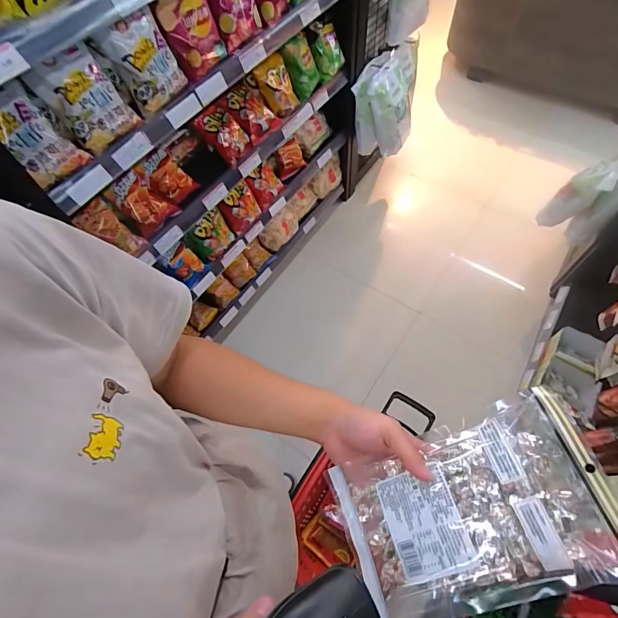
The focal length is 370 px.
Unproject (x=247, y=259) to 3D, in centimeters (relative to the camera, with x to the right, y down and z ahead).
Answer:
(-28.4, -23.1, 173.1)

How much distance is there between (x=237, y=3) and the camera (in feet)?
3.381

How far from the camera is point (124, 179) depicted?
1.085m

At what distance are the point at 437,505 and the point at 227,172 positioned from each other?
1.263 metres

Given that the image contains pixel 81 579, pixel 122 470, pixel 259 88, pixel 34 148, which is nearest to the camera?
pixel 81 579

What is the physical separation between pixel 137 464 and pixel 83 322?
111 millimetres

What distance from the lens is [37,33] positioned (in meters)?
0.719

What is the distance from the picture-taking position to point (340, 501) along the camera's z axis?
401 millimetres

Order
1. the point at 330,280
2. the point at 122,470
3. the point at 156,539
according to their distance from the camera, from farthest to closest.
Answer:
the point at 330,280 → the point at 156,539 → the point at 122,470

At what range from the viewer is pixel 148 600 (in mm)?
273

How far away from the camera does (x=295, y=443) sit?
1489 millimetres

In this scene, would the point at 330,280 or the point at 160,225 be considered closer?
the point at 160,225

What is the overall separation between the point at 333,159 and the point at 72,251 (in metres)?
1.821

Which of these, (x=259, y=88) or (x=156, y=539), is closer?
(x=156, y=539)

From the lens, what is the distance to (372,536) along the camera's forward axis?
1.249 feet

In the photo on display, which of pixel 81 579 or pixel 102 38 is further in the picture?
pixel 102 38

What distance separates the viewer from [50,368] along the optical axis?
0.795ft

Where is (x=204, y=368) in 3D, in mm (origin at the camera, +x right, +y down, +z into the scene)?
(-125, 72, 453)

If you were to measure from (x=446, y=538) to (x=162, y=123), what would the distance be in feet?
3.482

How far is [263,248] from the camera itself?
1756 millimetres

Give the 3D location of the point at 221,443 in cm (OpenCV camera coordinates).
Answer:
(-13.2, 20.4, 57.1)

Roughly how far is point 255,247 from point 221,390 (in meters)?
1.353

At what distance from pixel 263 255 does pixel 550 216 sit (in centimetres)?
129.6
